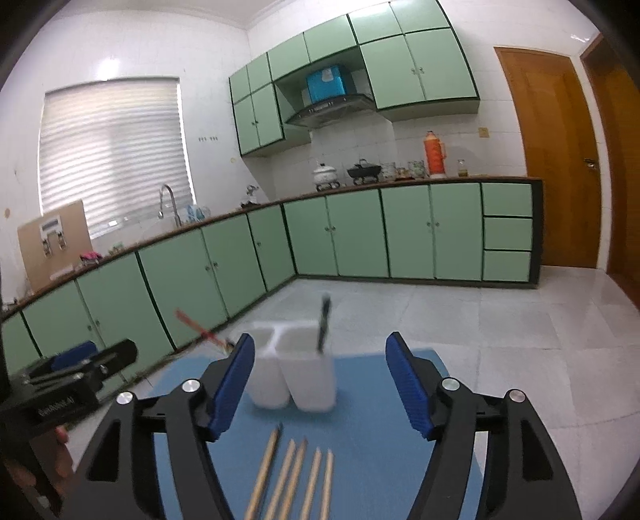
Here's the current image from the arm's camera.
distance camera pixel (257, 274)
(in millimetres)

1996

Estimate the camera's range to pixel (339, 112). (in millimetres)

1848

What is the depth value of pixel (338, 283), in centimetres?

216.3

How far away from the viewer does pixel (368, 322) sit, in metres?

1.488

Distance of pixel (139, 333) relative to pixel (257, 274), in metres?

1.073

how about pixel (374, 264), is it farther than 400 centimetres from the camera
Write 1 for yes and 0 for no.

0

